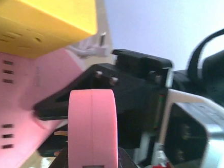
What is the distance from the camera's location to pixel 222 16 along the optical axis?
0.72 metres

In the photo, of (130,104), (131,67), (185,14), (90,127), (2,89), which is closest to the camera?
(90,127)

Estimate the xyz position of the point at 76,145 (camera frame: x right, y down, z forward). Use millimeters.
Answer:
(-13, 23, 72)

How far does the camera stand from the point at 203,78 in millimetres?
199

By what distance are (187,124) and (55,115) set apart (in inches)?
3.24

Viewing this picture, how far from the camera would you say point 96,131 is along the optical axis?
0.07 m

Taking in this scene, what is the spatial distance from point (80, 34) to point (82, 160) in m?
0.07

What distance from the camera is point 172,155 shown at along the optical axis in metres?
0.14

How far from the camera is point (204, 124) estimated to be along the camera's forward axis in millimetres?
109

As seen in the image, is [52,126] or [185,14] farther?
[185,14]

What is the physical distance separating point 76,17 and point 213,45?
2.423 ft

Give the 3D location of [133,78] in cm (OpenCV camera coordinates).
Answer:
(1.5, -0.4, 15.3)

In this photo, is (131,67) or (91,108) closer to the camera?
(91,108)

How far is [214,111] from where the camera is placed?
0.12 meters

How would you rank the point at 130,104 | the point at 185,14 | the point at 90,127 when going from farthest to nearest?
the point at 185,14
the point at 130,104
the point at 90,127

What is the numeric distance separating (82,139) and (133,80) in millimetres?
85

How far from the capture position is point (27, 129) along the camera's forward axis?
0.13 m

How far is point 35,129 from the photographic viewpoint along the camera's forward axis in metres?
0.13

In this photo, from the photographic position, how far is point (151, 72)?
16.3 cm

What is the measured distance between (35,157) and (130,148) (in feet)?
0.36

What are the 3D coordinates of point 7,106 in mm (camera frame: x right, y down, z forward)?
(-64, 14, 118)

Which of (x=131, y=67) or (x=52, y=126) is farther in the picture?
(x=131, y=67)

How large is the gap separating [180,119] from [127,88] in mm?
40
